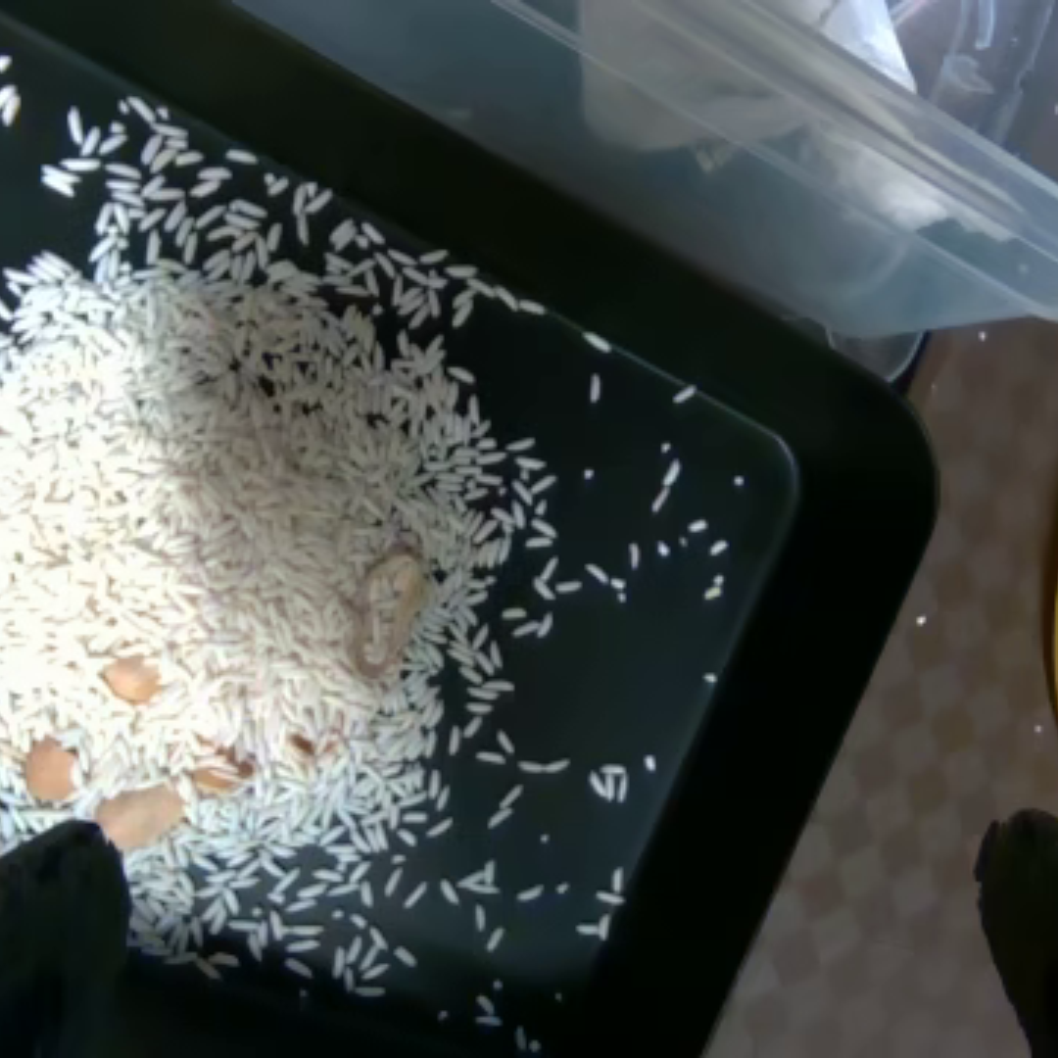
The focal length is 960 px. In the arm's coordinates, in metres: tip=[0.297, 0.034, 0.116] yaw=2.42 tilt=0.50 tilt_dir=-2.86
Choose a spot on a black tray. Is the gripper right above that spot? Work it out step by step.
Black tray: at (189, 48)
Spot straight below the gripper: (384, 660)
Error right in the picture ≈ -0.039 m
Error up in the picture ≈ 0.122 m
Picture right, in the arm's axes = (cos(yaw), sin(yaw)) = (cos(2.42), sin(2.42)) = (-0.751, 0.661)
Picture up, in the arm's axes = (-sin(yaw), cos(yaw)) = (-0.661, -0.751)
Move = error right · picture right + error up · picture up = -0.039 · (-0.751, 0.661) + 0.122 · (-0.661, -0.751) = (-0.051, -0.117) m
Target = tip + move = (0.297, 0.034) + (-0.051, -0.117) = (0.246, -0.083) m
Length of the move = √((-0.051)² + (-0.117)²) = 0.128 m
Lined up (within 0.02 m)? 0.128 ≥ 0.02, so no
